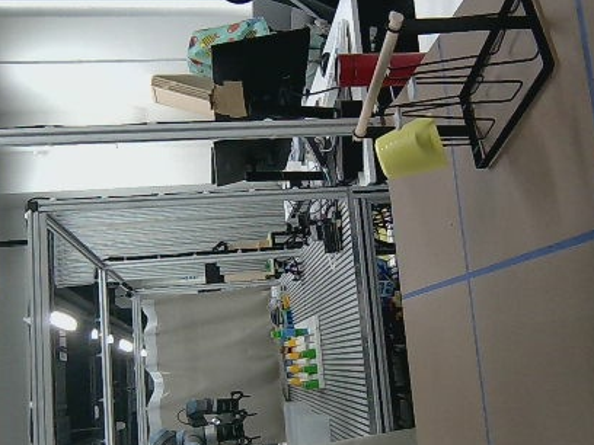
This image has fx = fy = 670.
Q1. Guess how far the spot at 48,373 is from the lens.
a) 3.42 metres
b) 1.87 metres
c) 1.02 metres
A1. b

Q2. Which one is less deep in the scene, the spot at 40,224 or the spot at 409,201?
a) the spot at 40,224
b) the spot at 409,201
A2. b

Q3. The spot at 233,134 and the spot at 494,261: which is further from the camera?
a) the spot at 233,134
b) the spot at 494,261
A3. a

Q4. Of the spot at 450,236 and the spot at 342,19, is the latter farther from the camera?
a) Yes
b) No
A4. a

